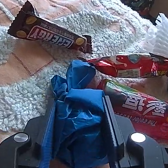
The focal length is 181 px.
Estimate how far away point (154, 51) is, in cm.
18.6
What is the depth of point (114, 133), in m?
0.08
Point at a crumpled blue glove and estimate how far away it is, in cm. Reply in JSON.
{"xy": [77, 133], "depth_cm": 9.4}
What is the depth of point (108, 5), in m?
0.24
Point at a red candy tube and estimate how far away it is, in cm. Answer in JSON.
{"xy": [148, 115], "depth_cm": 12.9}
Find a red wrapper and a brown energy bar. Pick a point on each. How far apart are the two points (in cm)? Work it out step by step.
Red wrapper: pixel (133, 65), depth ≈ 16.1 cm
Brown energy bar: pixel (48, 34), depth ≈ 15.1 cm
Difference across the image ≈ 8.1 cm
Depth difference = 16.1 − 15.1 = 1.0 cm
Straight-line distance = √(difference across the image² + depth difference²) = √(8.1² + 1.0²) = 8.2 cm
